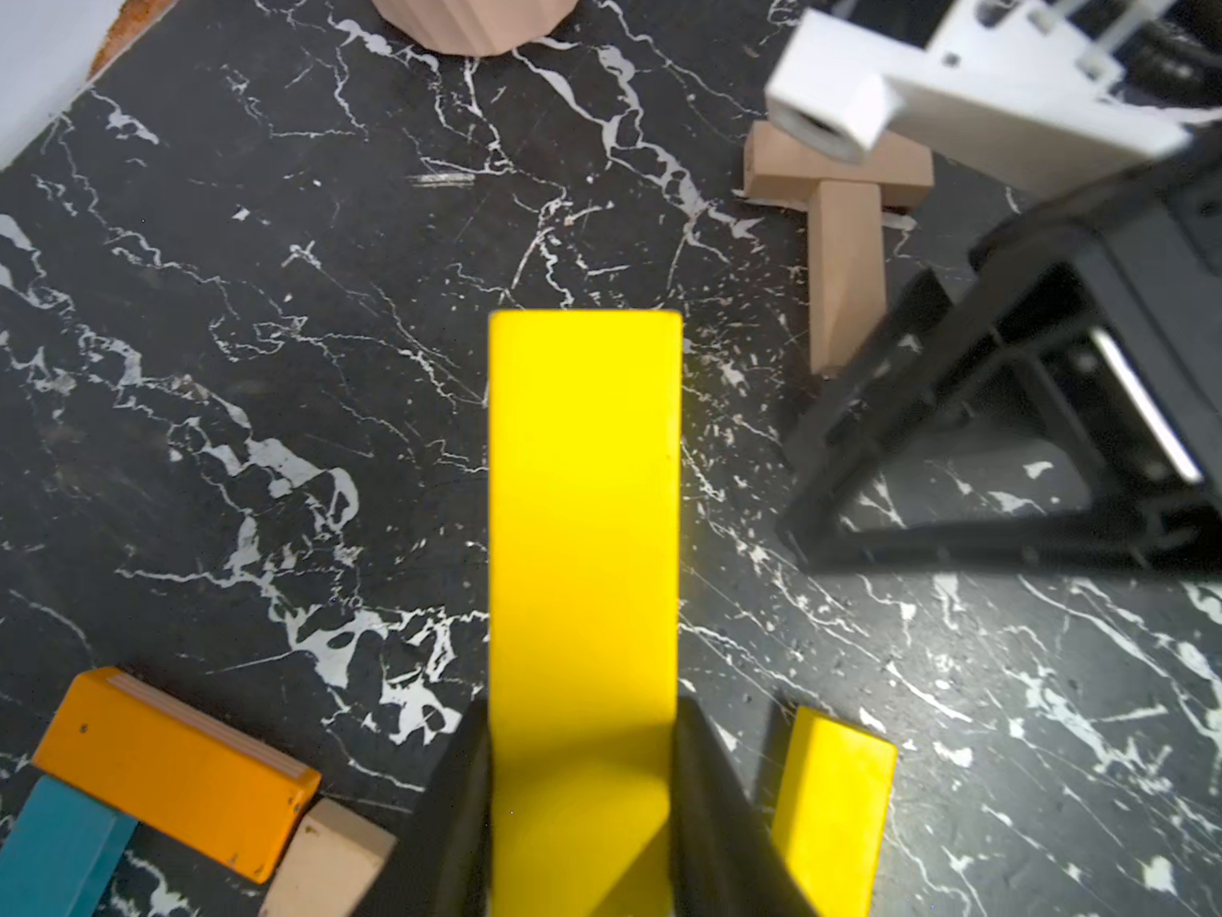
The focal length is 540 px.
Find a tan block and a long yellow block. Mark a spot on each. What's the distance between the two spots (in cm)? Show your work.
Tan block: pixel (846, 257), depth ≈ 21.4 cm
Long yellow block: pixel (835, 785), depth ≈ 17.6 cm
Offset across the image ≈ 17.3 cm
Depth offset = 21.4 - 17.6 = 3.8 cm
Straight-line distance = √(offset across the image² + depth offset²) = √(17.3² + 3.8²) = 17.7 cm
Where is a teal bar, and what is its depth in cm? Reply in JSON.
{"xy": [50, 874], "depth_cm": 16.9}
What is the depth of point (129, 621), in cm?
19.7
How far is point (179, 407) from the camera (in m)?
0.213
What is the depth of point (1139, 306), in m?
0.087
